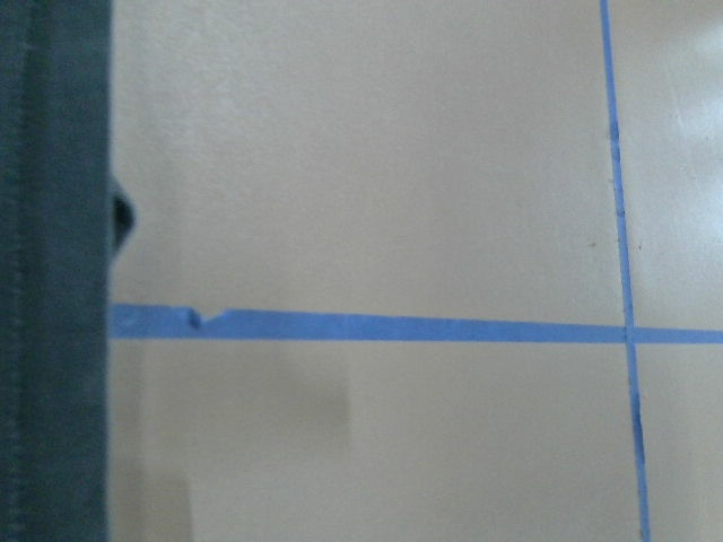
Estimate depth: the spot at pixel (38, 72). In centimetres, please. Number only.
13.4

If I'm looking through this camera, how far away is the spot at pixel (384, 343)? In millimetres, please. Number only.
206

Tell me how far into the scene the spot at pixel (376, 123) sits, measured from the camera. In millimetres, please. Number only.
219

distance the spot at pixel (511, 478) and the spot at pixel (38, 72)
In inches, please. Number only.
9.3

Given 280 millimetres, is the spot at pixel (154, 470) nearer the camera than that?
yes

